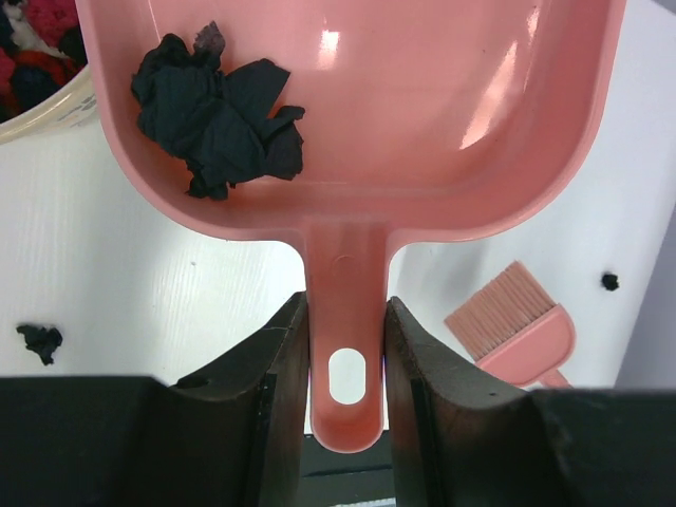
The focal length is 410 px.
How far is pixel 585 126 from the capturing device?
0.364ft

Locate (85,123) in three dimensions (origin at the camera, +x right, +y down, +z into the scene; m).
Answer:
(-0.244, -0.124, 0.386)

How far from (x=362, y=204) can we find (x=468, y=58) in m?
0.056

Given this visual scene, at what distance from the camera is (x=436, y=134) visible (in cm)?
13.7

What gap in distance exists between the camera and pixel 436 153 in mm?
138

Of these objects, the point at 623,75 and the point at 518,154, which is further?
the point at 623,75

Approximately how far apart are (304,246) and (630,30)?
748mm

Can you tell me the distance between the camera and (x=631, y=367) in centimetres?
82.5

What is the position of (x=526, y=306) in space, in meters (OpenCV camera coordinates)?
(0.176, 0.051, 0.395)

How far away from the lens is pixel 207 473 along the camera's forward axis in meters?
0.050

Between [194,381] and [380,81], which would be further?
[380,81]

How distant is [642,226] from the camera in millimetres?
730

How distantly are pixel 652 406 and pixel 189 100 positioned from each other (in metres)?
0.130

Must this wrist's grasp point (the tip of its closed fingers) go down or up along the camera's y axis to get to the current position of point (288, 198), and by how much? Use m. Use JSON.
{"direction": "up", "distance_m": 0.038}

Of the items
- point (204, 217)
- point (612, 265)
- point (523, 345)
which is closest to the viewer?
point (204, 217)

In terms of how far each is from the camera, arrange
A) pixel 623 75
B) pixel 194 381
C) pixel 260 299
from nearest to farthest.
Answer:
pixel 194 381 → pixel 260 299 → pixel 623 75

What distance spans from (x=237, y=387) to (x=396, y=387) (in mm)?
35

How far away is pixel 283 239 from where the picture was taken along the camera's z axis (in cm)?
12.5

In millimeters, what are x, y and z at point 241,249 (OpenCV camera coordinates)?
(-116, -5, 470)

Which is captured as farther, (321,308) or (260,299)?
(260,299)

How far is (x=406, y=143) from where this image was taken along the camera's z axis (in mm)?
138

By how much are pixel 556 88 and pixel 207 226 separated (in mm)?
111

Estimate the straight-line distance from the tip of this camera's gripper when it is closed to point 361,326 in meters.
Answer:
0.020

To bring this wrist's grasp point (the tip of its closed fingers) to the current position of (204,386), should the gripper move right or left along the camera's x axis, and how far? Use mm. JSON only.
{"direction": "left", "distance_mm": 25}

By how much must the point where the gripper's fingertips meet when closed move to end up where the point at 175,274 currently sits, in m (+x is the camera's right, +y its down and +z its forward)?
(-0.184, 0.003, 0.300)

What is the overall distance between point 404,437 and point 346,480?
59.6 cm

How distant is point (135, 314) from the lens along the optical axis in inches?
17.42
